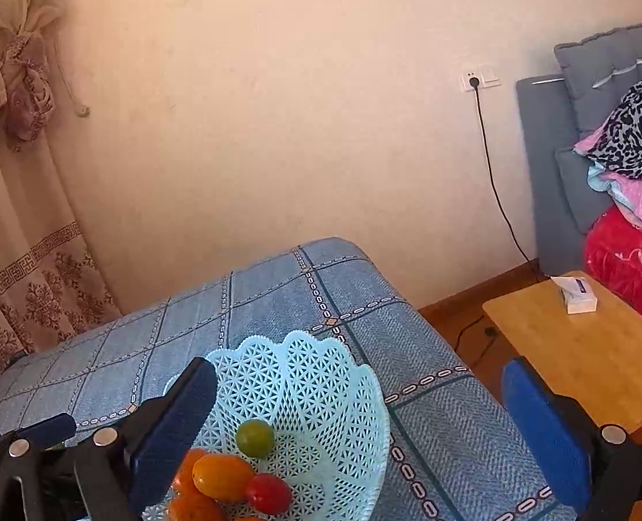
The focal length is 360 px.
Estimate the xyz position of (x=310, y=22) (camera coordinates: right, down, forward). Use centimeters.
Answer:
(-5.2, -77.8, 98.1)

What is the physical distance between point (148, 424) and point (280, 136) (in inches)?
44.42

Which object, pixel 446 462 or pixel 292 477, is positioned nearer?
pixel 446 462

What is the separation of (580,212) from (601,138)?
296 mm

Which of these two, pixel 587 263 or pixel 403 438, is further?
pixel 587 263

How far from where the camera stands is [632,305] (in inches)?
32.41

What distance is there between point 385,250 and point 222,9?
3.415ft

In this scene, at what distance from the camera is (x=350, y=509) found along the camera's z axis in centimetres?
16.4

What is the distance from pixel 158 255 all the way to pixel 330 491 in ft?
3.801

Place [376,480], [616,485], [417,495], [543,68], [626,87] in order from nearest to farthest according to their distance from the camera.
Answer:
[616,485], [376,480], [417,495], [626,87], [543,68]

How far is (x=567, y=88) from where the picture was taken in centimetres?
100.8

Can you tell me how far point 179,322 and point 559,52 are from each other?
1421 mm

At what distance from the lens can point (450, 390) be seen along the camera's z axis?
24.4cm

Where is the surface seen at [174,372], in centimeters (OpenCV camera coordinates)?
(-17.6, 13.0, 38.2)

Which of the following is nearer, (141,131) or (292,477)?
(292,477)

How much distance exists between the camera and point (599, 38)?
87.4 cm

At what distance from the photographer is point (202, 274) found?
48.43 inches

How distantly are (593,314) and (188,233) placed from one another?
1.293 meters

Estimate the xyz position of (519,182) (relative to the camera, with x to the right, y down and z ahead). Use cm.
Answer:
(81.5, -32.8, 128.4)

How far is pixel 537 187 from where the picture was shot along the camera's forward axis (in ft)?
4.056

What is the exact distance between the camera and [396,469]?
0.657 ft

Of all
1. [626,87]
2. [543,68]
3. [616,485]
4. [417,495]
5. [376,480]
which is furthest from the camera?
[543,68]

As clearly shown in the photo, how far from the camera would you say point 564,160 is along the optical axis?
1034 mm
